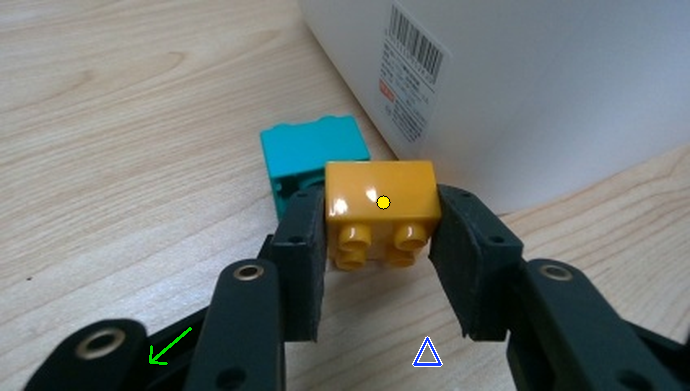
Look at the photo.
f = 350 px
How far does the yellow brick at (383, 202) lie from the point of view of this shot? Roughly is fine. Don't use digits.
eighty-six millimetres

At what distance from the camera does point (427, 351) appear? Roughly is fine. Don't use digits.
one hundred ten millimetres

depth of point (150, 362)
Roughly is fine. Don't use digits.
fifty-eight millimetres

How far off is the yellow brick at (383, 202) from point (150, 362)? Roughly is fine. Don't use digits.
fifty-seven millimetres

